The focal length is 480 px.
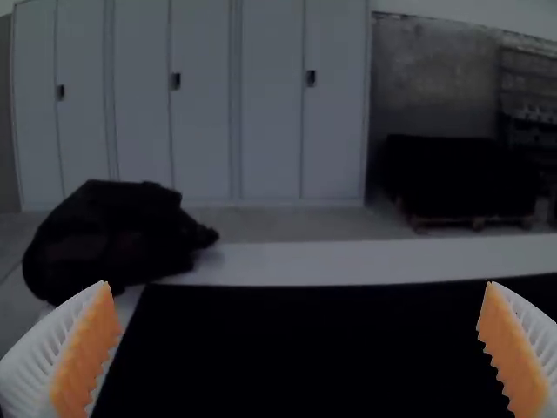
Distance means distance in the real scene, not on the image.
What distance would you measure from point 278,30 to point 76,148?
1883 millimetres

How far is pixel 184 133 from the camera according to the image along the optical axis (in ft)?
11.621

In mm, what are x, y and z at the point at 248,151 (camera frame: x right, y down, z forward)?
(-422, -508, 3631)

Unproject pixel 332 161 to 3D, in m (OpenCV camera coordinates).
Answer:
(0.226, -0.433, 3.700)

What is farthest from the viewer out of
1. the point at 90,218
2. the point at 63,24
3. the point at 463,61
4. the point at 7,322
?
the point at 463,61

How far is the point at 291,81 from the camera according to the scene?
3.444 meters

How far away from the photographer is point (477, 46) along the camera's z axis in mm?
3866

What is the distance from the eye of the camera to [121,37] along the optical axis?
3.195 m

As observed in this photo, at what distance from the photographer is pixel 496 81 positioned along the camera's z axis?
4.000 m

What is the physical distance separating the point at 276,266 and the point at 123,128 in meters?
2.876

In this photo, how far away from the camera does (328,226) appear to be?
3.405 meters

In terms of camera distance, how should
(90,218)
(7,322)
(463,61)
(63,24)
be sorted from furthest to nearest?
(463,61), (63,24), (7,322), (90,218)

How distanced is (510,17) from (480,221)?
2.038m

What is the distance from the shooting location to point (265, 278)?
102.6 centimetres

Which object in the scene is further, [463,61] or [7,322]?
[463,61]

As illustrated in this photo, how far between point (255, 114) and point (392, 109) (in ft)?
4.175

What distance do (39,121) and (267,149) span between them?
1.985 metres

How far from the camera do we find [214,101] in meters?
3.464

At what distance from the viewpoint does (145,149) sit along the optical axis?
356.2cm

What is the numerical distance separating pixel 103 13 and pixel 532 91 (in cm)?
386.2

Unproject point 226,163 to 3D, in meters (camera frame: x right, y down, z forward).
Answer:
(-0.593, -0.419, 3.655)

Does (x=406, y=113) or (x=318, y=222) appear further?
(x=406, y=113)

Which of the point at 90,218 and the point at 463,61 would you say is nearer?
the point at 90,218
